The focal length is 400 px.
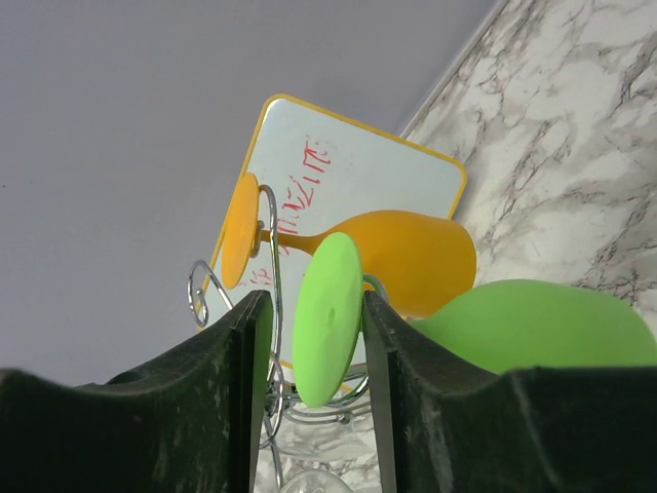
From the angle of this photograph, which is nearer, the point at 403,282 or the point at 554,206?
the point at 403,282

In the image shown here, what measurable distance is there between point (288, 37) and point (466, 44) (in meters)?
0.27

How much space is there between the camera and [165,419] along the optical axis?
2.18 inches

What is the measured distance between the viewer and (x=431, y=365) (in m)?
0.08

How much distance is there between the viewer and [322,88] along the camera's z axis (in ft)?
1.92

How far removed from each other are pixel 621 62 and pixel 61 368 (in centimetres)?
102.6

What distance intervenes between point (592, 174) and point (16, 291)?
819 mm

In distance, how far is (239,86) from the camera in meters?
0.54

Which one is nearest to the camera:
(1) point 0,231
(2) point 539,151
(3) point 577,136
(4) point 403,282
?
(4) point 403,282

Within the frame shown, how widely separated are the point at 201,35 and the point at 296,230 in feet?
0.87

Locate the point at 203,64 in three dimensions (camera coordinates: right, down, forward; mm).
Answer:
(-163, -236, 508)

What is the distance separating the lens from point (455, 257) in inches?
11.48

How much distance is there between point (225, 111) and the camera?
1.832 feet

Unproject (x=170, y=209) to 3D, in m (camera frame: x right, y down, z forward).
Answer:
(-0.253, -0.064, 0.632)

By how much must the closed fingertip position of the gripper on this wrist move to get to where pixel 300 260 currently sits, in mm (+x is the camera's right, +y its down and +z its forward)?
(-37, -5, 400)

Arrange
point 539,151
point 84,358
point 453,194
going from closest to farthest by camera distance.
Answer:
point 539,151
point 453,194
point 84,358

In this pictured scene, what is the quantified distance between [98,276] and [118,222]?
12.2 centimetres

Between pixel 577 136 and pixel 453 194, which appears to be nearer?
pixel 577 136

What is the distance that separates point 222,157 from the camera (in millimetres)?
604

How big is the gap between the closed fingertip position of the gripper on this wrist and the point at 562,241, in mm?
380

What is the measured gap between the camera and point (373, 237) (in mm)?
274

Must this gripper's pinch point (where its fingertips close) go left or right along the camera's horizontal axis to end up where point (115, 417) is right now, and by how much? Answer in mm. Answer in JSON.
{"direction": "left", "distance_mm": 19}

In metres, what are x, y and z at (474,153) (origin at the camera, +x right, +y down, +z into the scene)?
(0.195, -0.130, 0.546)

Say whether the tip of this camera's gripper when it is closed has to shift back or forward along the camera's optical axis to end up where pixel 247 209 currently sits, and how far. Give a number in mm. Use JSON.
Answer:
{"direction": "forward", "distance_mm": 91}

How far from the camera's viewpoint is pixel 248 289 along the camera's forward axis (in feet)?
1.84

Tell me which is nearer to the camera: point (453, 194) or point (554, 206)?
point (554, 206)

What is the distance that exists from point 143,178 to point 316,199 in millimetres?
261
